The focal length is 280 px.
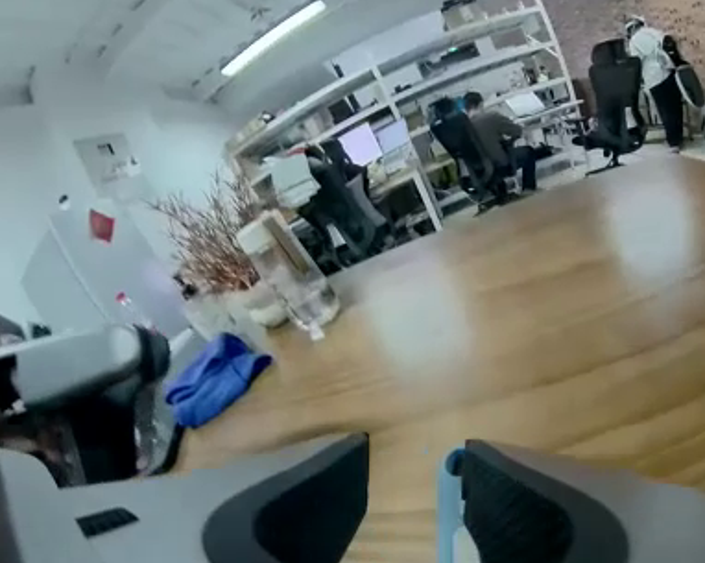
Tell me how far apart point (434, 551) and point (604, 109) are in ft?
7.958

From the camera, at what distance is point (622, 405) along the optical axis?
9.5 centimetres

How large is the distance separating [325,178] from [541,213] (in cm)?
158.9

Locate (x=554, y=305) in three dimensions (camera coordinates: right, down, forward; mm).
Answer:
(159, 17, 183)

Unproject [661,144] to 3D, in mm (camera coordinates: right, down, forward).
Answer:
(2937, -1503, 1585)

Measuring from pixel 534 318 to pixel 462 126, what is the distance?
2.140 metres

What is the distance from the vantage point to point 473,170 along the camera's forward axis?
2.077 meters

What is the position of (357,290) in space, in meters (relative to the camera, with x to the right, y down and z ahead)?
(0.006, 0.014, 0.430)

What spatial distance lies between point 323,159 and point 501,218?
1570 millimetres

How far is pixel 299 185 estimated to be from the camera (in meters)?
1.742

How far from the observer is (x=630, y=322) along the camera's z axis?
0.127 m

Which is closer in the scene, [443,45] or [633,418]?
[633,418]

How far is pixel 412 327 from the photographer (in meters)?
0.271

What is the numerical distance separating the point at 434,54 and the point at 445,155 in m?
1.229

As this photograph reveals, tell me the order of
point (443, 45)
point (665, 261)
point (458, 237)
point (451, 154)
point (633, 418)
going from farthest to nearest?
point (443, 45) > point (451, 154) > point (458, 237) > point (665, 261) > point (633, 418)

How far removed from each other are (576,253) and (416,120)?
3165 millimetres

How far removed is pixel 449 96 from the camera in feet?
6.245

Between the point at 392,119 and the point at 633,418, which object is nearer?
the point at 633,418

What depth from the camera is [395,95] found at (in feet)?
8.766

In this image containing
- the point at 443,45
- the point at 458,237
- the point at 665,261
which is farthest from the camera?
the point at 443,45

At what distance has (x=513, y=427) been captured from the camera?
12.8 cm

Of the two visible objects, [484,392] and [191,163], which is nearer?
[484,392]

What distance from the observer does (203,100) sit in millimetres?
3153
